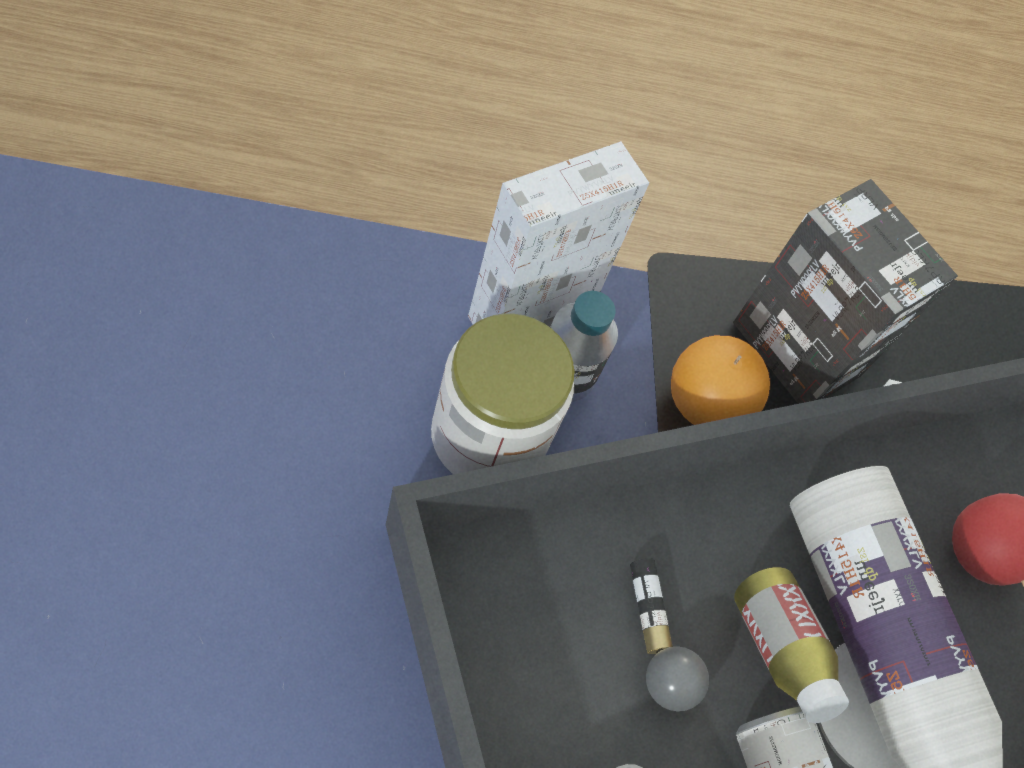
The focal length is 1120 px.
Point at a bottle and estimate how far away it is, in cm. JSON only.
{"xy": [792, 642], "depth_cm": 74.4}
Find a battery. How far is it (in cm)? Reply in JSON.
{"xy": [650, 605], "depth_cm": 79.0}
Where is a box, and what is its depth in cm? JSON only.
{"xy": [557, 234], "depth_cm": 75.8}
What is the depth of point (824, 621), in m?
0.82
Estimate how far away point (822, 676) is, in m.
0.73
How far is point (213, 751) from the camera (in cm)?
71.9
